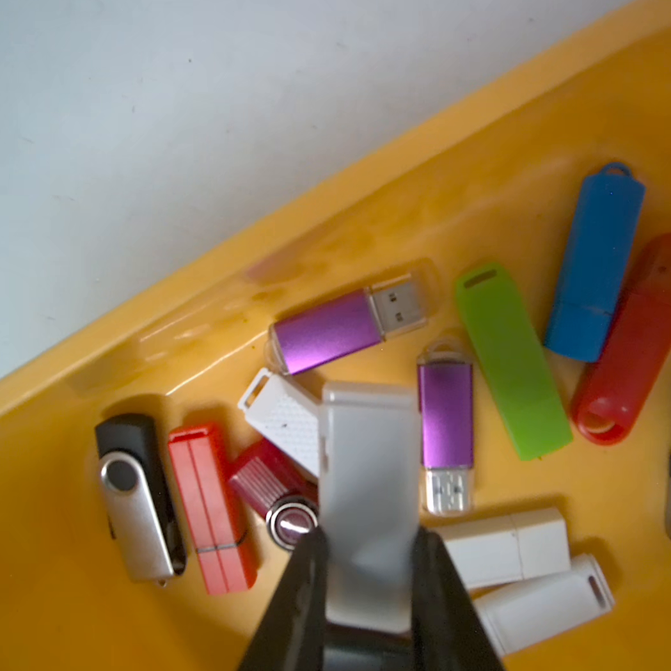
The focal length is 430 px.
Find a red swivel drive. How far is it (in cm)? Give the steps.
Pixel: (670, 268)
Endpoints: (611, 324), (669, 350)
Size in the image = √((669 − 611)² + (350 − 324)²) = 64 px
Physical size ≈ 1.7 cm
Distance = focal length × physical size ÷ size in the image = 430 × 1.7 ÷ 64 = 11.4 cm
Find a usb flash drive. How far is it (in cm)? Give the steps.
Pixel: (346, 324)
Endpoints: (269, 352), (422, 296)
Size in the image = √((422 − 269)² + (352 − 296)²) = 163 px
Physical size ≈ 5.0 cm
Distance = focal length × physical size ÷ size in the image = 430 × 5.0 ÷ 163 = 13.2 cm
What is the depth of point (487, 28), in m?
0.13
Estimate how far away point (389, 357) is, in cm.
13.8
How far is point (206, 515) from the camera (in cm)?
14.1
